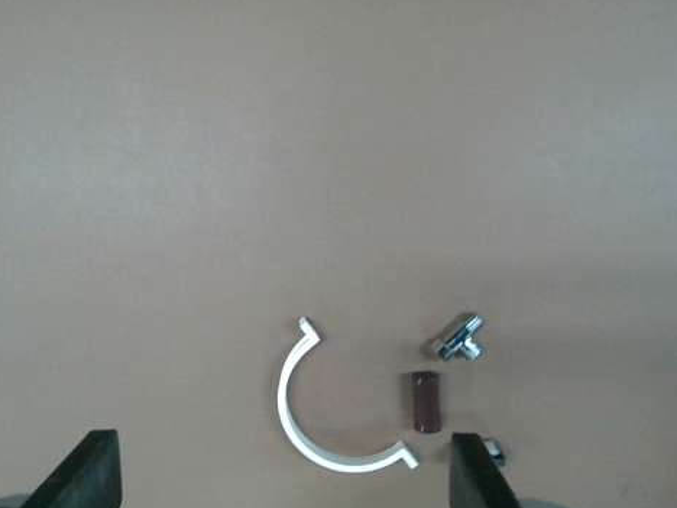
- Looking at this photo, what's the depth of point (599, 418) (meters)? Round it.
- About 0.63m
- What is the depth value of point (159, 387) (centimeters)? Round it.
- About 61cm
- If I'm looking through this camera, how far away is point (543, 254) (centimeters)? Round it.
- About 61cm
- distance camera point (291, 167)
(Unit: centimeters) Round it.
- About 59cm
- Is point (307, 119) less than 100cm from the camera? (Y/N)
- Y
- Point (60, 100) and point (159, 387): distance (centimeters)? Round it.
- About 32cm
